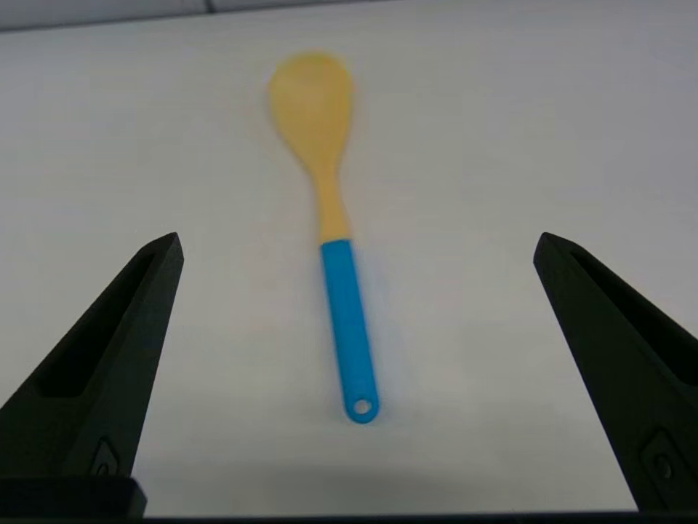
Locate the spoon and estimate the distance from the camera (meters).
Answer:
[334,240], 0.222 meters

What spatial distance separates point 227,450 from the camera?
0.651 feet

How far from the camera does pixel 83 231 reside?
0.237 m

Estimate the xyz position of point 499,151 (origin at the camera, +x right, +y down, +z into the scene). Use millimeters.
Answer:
(73, -54, 233)

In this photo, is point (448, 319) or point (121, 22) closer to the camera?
point (448, 319)

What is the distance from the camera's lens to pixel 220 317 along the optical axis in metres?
0.217

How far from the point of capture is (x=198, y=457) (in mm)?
198

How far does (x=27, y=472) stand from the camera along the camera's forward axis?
5.9 cm

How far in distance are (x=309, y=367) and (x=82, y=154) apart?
17.3cm

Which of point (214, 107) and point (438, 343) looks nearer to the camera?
point (438, 343)

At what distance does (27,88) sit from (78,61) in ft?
0.109

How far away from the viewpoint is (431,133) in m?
0.239

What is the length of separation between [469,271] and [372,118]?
9.4 centimetres

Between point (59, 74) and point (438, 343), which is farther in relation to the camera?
point (59, 74)

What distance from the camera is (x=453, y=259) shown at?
217 mm

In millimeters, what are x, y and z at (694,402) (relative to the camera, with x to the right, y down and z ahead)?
(52, 21, 72)

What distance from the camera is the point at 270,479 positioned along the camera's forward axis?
0.194m

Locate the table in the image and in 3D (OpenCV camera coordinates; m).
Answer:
[3,183], at (-0.191, -0.044, 0.250)

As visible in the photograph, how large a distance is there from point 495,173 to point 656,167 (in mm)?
73
